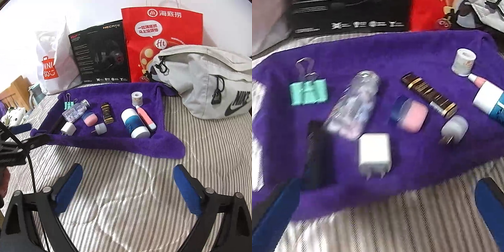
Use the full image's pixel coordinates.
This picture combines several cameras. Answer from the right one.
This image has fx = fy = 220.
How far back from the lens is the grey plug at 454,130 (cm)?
22.1 cm.

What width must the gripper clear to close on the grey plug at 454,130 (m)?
0.024 m.

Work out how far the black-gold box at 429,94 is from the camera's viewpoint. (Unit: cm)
26.3 cm.

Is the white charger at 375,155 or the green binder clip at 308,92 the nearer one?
The white charger.

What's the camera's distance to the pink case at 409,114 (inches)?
9.1 in.

